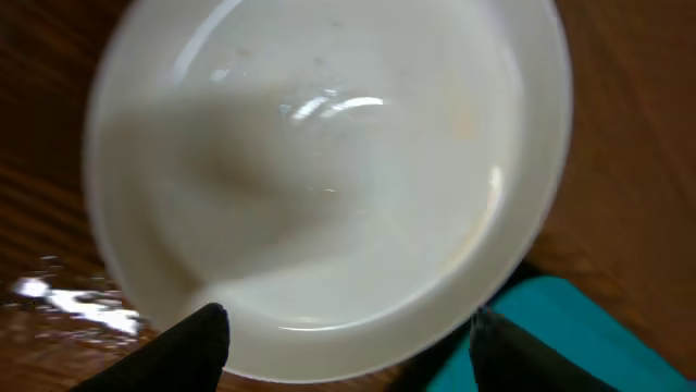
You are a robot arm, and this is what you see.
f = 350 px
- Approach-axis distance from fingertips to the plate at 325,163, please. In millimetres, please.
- It's 75 millimetres.
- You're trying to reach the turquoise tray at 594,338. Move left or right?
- From what I can see, right.
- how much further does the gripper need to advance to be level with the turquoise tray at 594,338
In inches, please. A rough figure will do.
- Around 5 inches forward.
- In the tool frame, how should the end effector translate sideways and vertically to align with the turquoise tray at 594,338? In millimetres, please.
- It's 203 millimetres right and 159 millimetres down.
